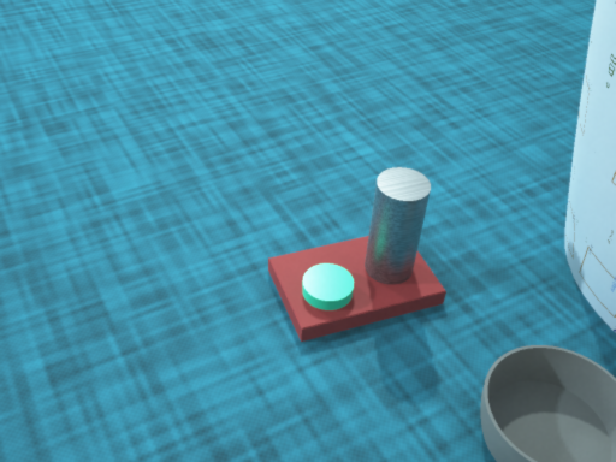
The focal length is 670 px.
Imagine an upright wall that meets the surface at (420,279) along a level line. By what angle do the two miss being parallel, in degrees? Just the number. 90
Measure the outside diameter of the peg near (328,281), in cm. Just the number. 2.3
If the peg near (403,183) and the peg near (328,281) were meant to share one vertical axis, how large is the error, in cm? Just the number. 3.3
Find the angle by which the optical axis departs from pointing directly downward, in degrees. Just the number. 48
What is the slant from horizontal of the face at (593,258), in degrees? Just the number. 78
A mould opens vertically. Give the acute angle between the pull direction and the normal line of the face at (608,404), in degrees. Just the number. 79
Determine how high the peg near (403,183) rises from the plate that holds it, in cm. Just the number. 4.9
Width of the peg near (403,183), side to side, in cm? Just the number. 2.3
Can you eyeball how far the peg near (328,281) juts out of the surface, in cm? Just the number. 0.6
